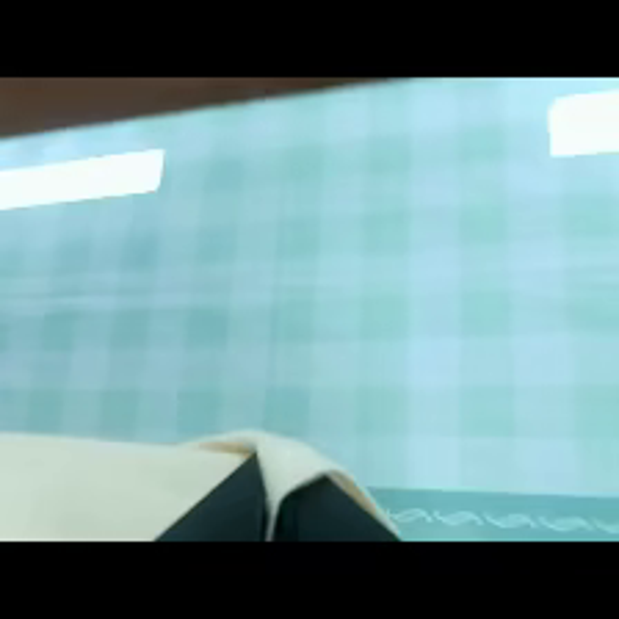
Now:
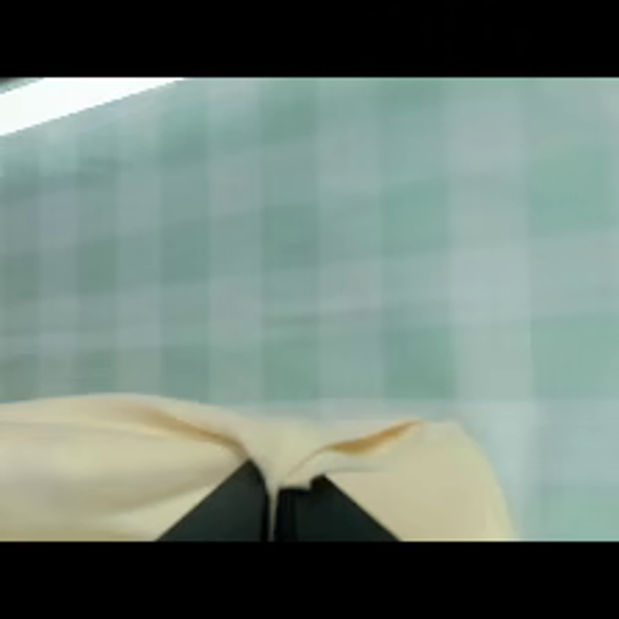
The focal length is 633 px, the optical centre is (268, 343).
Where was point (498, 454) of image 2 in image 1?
[435, 377]
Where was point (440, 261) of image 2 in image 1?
[402, 255]
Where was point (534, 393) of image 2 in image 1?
[459, 338]
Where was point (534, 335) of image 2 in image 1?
[460, 302]
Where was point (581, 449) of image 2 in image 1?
[487, 371]
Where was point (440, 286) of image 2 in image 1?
[401, 271]
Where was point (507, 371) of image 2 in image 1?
[442, 324]
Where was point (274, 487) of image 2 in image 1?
moved
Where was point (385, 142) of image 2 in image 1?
[369, 181]
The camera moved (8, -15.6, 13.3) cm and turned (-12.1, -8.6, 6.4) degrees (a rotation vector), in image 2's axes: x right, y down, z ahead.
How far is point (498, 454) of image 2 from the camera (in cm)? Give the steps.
In image 1: (435, 377)
Lens distortion: small
Corrected for the turn = (435, 377) rotated by (12.1, 8.6, -6.4) degrees = (540, 215)
Shift in y = 215 - 454 = -239 px
Pixels from centre = 215 - 343 = -128 px
Depth = (focal length * move down - pixels from centre * move ahead) / shift = (633 * (-15.6) - (-128) * 13.3) / (-239) = (-9874.8 - (-1702.4)) / (-239) = -8172.4 / (-239) = 34.2 cm
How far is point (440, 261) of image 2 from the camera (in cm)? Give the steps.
In image 1: (402, 255)
Lens distortion: small
Corrected for the turn = (402, 255) rotated by (12.1, 8.6, -6.4) degrees = (497, 83)
Shift in y = 83 - 261 = -178 px
Pixels from centre = 83 - 343 = -260 px
Depth = (focal length * move down - pixels from centre * move ahead) / shift = (633 * (-15.6) - (-260) * 13.3) / (-178) = (-9874.8 - (-3458)) / (-178) = -6416.8 / (-178) = 36.0 cm
